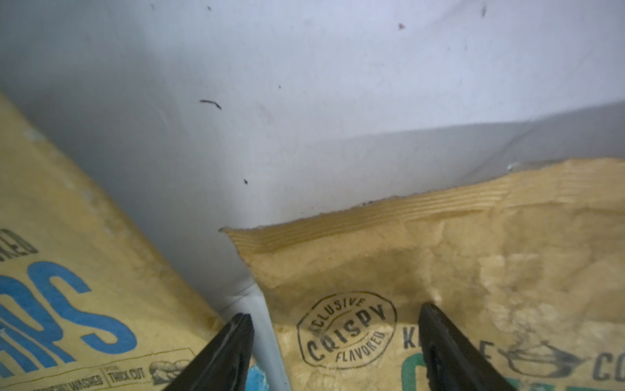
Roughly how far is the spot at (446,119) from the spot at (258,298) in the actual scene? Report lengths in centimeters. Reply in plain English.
Going straight from the spot at (446,119) to the spot at (258,298) covers 10.7 cm.

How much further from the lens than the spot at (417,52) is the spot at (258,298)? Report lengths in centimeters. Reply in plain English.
Along the depth axis, the spot at (258,298) lies beyond the spot at (417,52) by 3.5 cm.

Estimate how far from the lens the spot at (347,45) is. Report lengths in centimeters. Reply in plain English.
The distance between the lens and the spot at (347,45) is 7.2 cm.

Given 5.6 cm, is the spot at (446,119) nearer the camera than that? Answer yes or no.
no

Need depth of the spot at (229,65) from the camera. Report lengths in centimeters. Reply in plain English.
The spot at (229,65) sits 7.5 cm from the camera.

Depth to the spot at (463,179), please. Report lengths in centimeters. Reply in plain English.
The spot at (463,179) has a depth from the camera of 8.4 cm.

